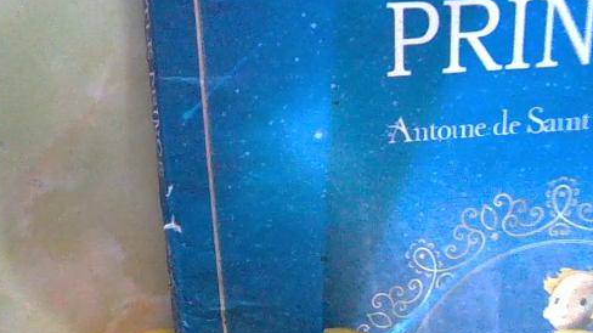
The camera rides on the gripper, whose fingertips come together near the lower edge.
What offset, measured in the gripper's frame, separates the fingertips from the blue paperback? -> right: 1.0 in, up: 1.9 in and forward: 0.5 in
